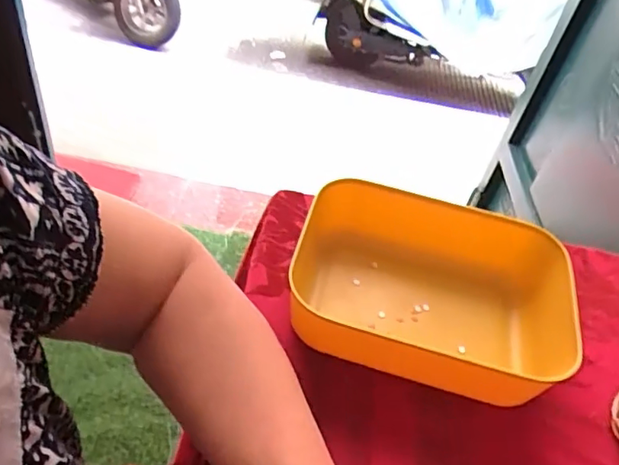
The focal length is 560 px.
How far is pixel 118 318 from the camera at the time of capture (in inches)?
13.01

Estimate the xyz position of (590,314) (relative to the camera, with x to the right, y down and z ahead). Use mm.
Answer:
(221, 65, 455)

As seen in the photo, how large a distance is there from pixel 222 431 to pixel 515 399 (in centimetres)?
20.2

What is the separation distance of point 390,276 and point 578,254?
0.621 ft

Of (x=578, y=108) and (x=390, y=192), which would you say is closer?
(x=390, y=192)

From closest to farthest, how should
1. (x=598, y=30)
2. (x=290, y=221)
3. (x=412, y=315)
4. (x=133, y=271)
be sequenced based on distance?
(x=133, y=271)
(x=412, y=315)
(x=290, y=221)
(x=598, y=30)

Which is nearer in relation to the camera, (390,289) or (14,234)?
(14,234)

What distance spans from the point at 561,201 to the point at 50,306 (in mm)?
997

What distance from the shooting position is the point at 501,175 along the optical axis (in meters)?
1.384

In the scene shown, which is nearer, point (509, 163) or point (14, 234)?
point (14, 234)

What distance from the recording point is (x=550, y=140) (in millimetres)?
1239

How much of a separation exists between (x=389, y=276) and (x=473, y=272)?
0.212 feet

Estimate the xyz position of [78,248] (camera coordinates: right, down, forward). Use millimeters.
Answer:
(-119, 8, 279)

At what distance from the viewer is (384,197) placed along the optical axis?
1.445ft

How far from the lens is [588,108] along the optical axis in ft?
3.812

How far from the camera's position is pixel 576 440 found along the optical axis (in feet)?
1.255

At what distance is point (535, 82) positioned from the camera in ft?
4.019

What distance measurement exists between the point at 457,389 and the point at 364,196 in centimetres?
15.7

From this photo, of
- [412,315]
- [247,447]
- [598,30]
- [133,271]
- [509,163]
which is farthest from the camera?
[509,163]

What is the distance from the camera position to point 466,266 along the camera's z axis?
45.0 centimetres

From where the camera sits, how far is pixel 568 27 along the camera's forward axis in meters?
1.144

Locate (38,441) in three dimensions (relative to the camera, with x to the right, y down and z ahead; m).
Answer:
(-0.133, 0.103, 0.264)

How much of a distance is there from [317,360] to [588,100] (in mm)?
998
